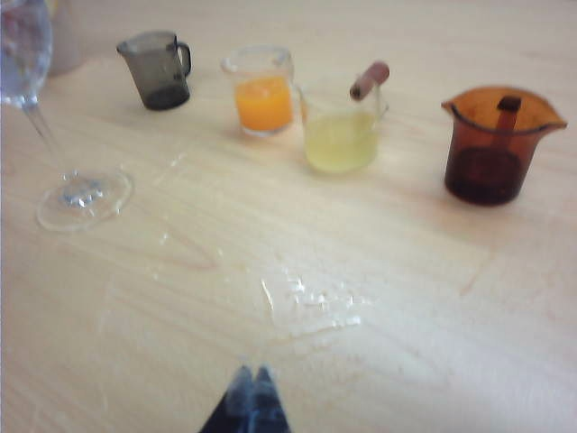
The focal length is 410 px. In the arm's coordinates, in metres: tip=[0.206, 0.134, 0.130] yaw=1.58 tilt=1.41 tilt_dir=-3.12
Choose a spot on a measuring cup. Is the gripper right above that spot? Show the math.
Measuring cup: pixel (159, 69)
Going straight down, the gripper lands: below the picture
Gap right in the picture ~ -0.135 m
Gap up in the picture ~ 0.344 m
Picture right, in the arm's axes = (cos(yaw), sin(yaw)) = (cos(1.58), sin(1.58)) = (-0.009, 1.000)
Picture up, in the arm's axes = (-sin(yaw), cos(yaw)) = (-1.000, -0.009)
Move = gap right * picture right + gap up * picture up = -0.135 * (-0.009, 1.000) + 0.344 * (-1.000, -0.009) = (-0.343, -0.138) m
New position = tip + move = (0.206, 0.134) + (-0.343, -0.138) = (-0.137, -0.004) m
Distance to move = sqrt((-0.343)**2 + (-0.138)**2) = 0.370 m
Lined up (within 0.02 m)? 0.370 >= 0.02, so no
